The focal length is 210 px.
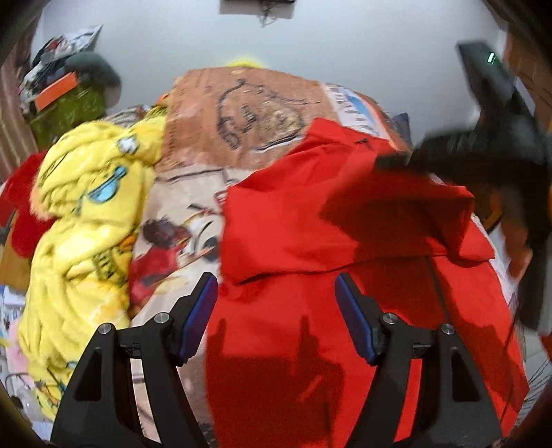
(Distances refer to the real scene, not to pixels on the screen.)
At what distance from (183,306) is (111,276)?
20.0cm

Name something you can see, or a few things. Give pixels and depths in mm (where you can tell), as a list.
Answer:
- red garment (293, 224): 297 mm
- printed orange-and-cream bedsheet (242, 113): 414 mm
- bed (207, 103): 374 mm
- fluffy yellow cartoon-print blanket (86, 220)

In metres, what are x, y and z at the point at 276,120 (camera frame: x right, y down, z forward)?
(0.000, -0.239, 0.457)

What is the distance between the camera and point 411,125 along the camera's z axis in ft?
4.543

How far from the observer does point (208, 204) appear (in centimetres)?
35.9

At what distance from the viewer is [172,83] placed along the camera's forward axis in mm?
1016

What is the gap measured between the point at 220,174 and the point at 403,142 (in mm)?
550

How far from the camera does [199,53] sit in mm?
898

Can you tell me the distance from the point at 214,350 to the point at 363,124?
532mm

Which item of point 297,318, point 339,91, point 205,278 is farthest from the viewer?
point 339,91

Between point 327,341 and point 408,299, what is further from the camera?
point 408,299

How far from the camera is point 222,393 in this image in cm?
14.6

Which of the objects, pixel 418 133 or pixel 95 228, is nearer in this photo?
pixel 95 228

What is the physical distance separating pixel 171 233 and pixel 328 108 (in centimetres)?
49.3

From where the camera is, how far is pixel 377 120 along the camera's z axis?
501mm

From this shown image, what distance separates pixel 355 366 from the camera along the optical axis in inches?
5.85

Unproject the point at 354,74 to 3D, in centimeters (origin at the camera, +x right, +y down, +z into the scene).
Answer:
(51.2, -97.4, 108.1)

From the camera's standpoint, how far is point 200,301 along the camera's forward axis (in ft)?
0.286
